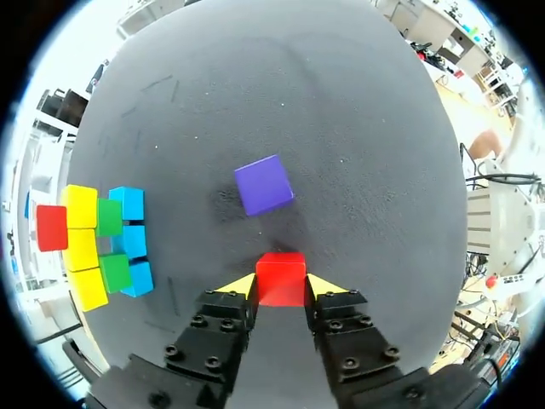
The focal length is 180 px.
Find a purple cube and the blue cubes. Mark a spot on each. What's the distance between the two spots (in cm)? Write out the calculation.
Purple cube: pixel (265, 184), depth ~ 10.6 cm
Blue cubes: pixel (133, 241), depth ~ 12.2 cm
Difference in the image plane ~ 13.4 cm
Depth difference = 12.2 - 10.6 = 1.6 cm
Total distance = sqrt(difference in the image plane**2 + depth difference**2) = sqrt(13.4**2 + 1.6**2) = 13.5 cm
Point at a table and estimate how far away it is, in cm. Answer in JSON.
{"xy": [358, 128], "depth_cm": 13.5}
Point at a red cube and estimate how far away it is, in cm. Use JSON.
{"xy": [281, 274], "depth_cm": 10.2}
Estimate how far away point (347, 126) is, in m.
0.136
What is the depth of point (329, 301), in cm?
7.3
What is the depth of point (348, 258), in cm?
13.0
